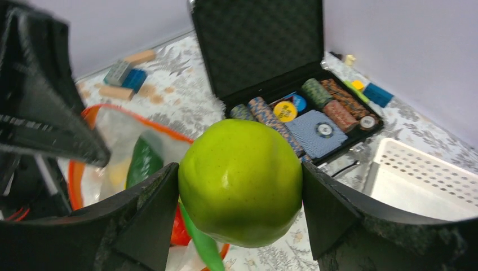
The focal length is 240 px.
How wide is the green pear, for grasping purposes, in centimetres? Leave out the unit.
6.4
How far is the cucumber at (146, 164) from me, looking through this camera, in centimetres? Leave out the unit.
21.3
